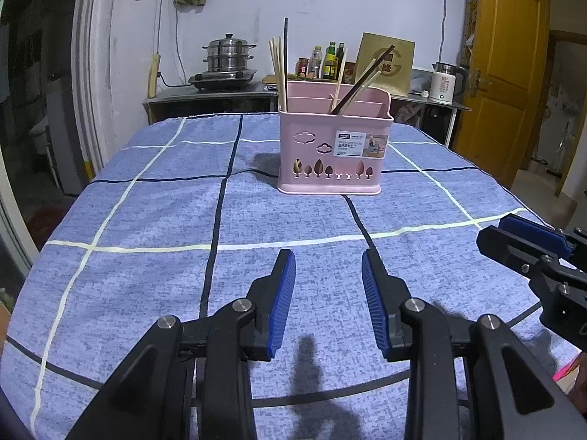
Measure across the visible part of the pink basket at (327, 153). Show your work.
Actual size ~ 14.0 cm
Edges: (280, 137), (388, 139)
Apparent size = sqrt((388 - 280)**2 + (139 - 137)**2) = 108 px
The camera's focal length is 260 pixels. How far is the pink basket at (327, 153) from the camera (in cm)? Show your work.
Distance from the camera = focal length * actual size / apparent size = 260 * 14.0 / 108 = 33.7 cm
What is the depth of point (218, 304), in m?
0.180
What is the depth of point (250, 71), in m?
1.305
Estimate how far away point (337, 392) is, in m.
0.131
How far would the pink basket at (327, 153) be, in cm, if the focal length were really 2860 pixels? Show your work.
Distance from the camera = focal length * actual size / apparent size = 2860 * 14.0 / 108 = 370.7 cm
